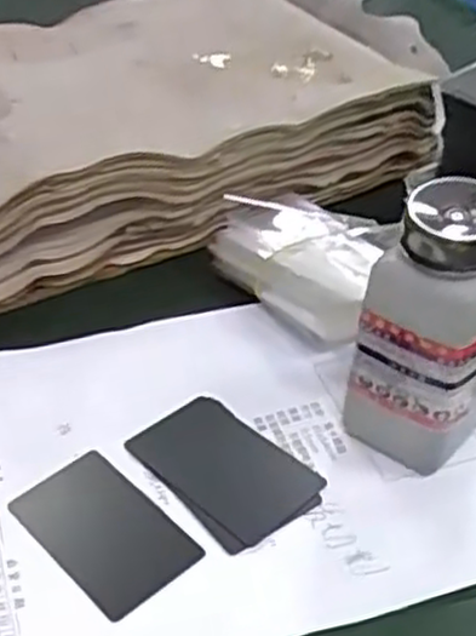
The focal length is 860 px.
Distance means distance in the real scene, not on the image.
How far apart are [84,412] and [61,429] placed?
15mm

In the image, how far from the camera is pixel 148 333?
19.18 inches

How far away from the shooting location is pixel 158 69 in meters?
0.612

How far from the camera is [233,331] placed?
19.25 inches

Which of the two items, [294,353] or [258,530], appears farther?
[294,353]

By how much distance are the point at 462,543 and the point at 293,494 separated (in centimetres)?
7.5

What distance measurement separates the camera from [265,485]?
40.2 cm

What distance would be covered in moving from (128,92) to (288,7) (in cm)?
16.6

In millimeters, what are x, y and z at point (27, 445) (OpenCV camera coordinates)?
(-106, 64, 417)

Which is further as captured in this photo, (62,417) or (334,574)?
(62,417)

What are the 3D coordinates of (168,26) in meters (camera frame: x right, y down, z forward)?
(-0.055, -0.222, 0.677)

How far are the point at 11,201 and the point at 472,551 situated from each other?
0.296 metres

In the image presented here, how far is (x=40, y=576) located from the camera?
1.190 ft

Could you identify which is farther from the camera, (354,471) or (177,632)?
(354,471)

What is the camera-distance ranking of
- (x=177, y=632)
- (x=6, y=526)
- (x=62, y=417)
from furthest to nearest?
1. (x=62, y=417)
2. (x=6, y=526)
3. (x=177, y=632)

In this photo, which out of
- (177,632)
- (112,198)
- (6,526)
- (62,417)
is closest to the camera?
(177,632)

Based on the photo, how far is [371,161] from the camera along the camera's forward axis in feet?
1.926

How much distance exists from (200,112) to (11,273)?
0.565 ft

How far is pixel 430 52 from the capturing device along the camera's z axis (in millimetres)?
639

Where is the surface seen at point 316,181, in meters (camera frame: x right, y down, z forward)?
(0.049, -0.087, 0.577)

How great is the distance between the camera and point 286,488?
40.1cm

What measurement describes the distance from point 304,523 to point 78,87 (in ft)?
1.131

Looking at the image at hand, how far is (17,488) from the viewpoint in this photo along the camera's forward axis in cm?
39.9
